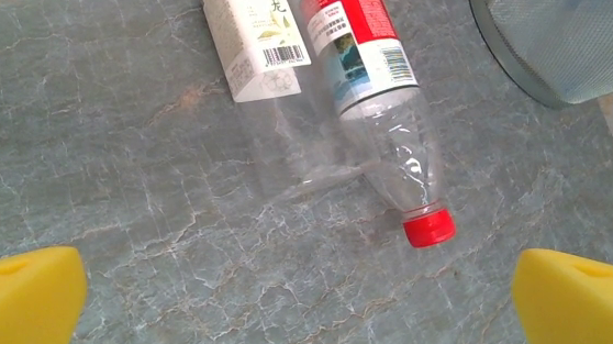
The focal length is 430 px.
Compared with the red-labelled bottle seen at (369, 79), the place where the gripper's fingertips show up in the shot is lower.
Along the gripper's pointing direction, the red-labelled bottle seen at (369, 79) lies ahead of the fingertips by 19.6 centimetres.
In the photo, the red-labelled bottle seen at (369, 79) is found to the right of the gripper.
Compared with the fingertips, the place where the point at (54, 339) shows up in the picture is lower.
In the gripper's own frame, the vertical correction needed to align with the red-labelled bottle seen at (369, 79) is 3.5 centimetres down.
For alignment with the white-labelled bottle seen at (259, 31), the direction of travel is left.
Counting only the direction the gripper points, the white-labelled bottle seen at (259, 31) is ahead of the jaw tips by 18.3 centimetres.
